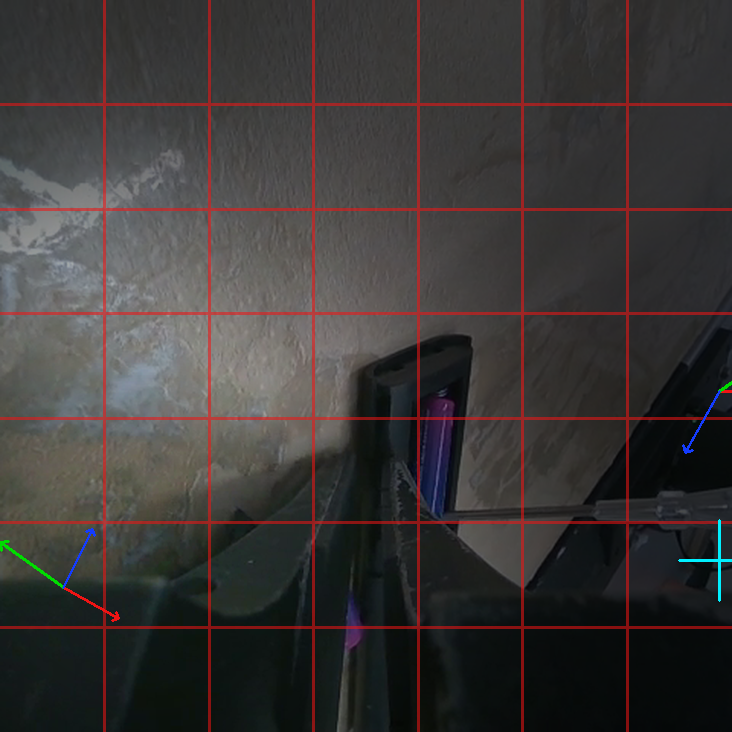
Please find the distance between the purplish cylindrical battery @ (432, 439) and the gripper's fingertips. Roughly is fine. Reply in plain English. 2 cm.
